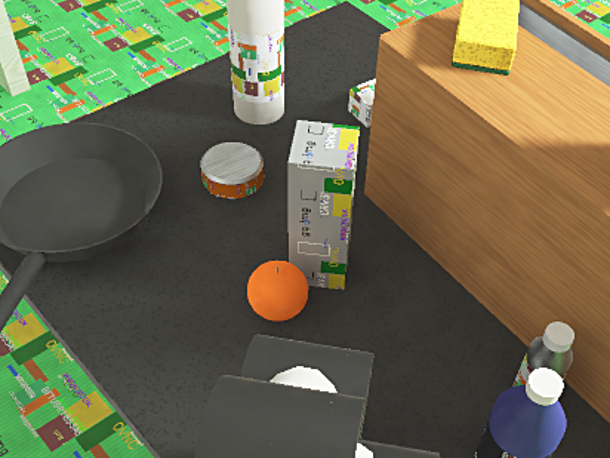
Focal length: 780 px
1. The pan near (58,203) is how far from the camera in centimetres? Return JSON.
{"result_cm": 106.4}
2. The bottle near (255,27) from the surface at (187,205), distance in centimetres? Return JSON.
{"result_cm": 25.3}
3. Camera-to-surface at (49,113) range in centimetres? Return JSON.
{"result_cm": 243.4}
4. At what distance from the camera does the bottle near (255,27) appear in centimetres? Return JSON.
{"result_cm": 107.2}
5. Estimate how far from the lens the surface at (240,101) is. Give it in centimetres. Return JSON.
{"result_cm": 117.2}
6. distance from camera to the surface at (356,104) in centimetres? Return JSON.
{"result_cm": 119.1}
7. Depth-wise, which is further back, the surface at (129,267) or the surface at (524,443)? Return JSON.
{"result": "surface at (129,267)"}
